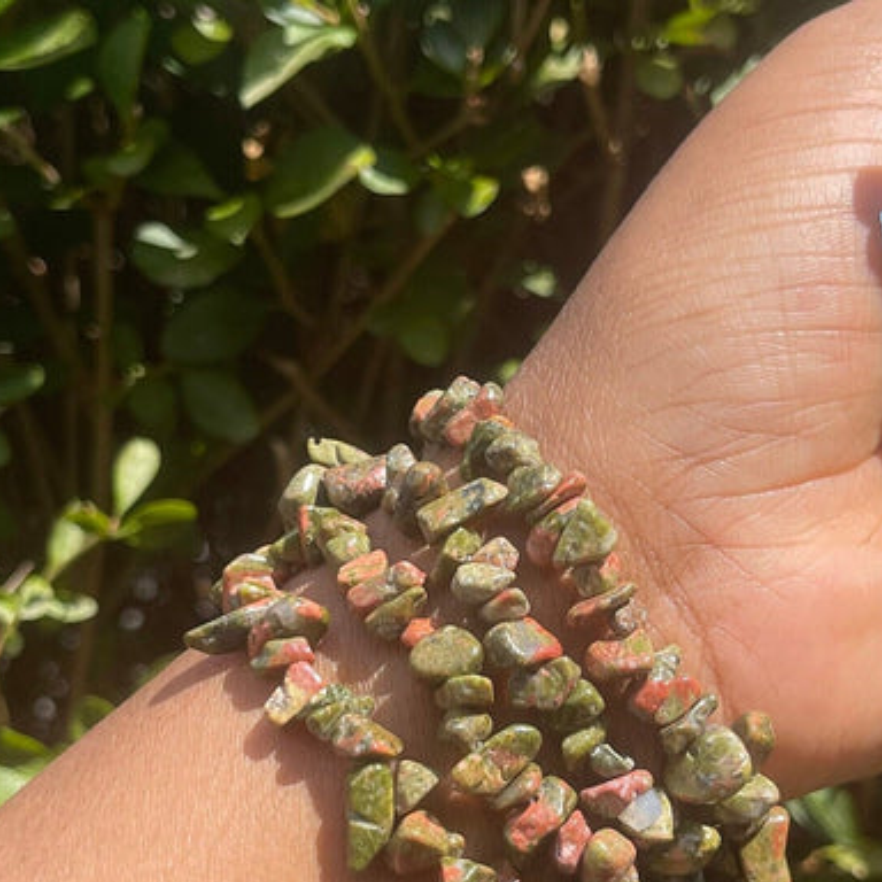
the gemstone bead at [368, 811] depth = 25.1 cm
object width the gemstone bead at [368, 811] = 0.5 cm
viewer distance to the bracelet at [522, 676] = 25.4 cm
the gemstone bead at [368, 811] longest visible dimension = 1.2 cm
